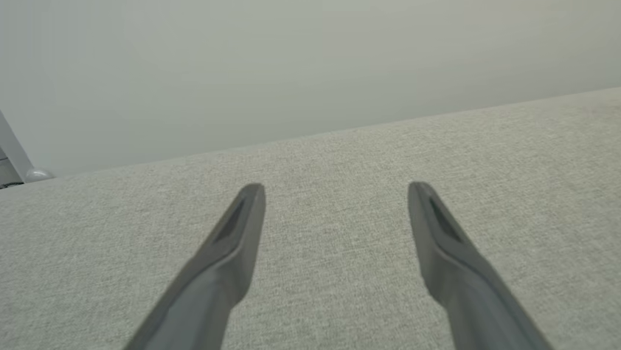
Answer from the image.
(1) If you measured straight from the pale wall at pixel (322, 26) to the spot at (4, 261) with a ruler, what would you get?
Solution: 42.4 centimetres
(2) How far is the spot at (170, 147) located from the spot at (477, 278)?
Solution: 56.1 centimetres
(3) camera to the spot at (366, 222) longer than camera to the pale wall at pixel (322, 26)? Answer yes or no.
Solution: no
